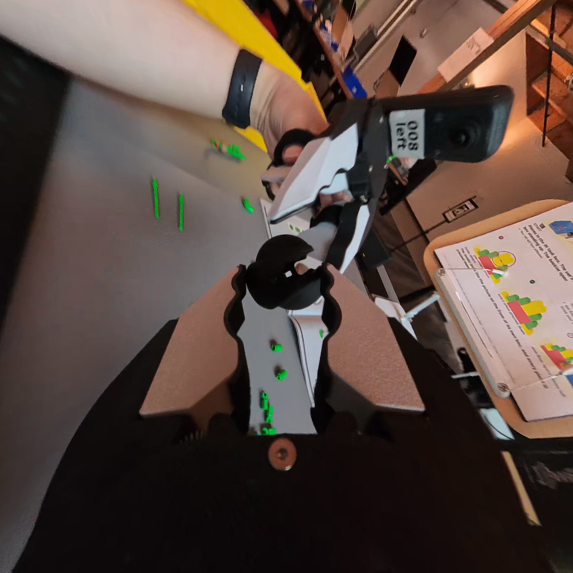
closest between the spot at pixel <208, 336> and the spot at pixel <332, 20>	the spot at pixel <208, 336>
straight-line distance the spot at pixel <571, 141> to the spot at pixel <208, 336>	821.8 cm
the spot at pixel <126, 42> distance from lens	19.6 cm
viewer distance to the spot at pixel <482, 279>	40.4 cm
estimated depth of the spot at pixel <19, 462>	12.0 cm
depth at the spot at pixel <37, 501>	11.8 cm
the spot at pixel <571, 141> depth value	495.1 cm
